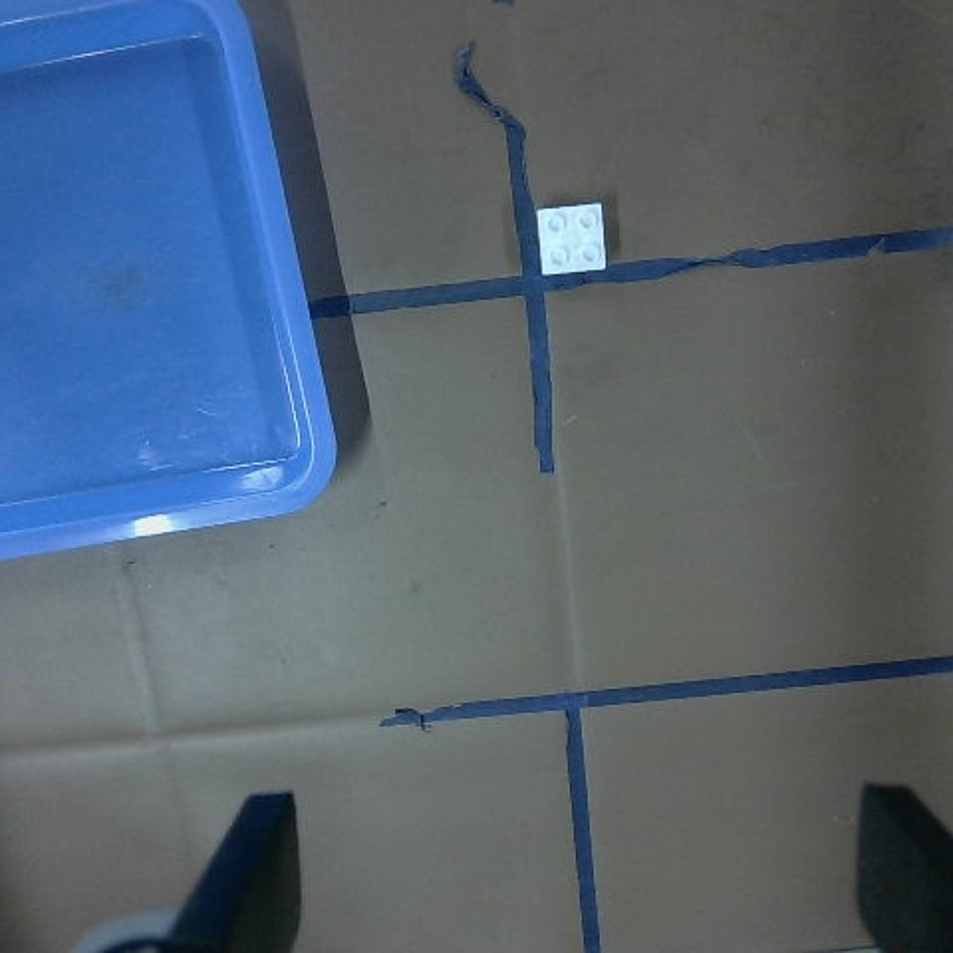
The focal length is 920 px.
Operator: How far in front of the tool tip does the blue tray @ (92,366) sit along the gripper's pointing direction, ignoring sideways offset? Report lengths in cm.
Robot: approx. 34.1 cm
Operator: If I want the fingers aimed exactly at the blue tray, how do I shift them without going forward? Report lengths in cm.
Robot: left 23.4 cm and up 8.6 cm
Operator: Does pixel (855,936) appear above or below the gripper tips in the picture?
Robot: below
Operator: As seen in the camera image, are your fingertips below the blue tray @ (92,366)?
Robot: yes
